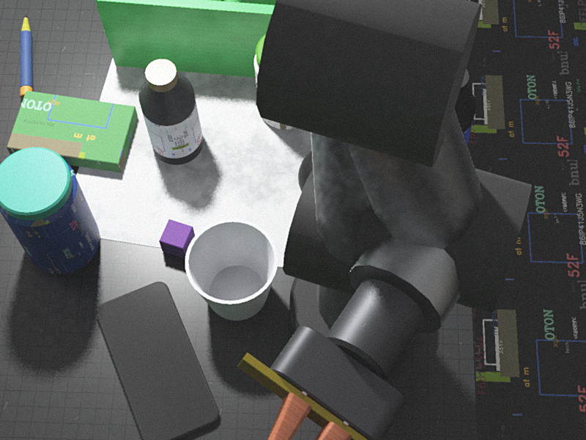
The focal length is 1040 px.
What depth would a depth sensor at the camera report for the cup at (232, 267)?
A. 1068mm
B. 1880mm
A
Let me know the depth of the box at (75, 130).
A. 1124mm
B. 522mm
A
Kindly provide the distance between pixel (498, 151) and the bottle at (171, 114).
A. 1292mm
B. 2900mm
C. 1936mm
A
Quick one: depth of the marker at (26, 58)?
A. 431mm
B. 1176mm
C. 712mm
B
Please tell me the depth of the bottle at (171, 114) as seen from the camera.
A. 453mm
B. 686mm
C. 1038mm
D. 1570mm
C
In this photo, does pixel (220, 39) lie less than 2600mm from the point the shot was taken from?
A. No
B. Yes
B
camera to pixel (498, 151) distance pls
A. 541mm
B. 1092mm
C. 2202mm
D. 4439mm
C
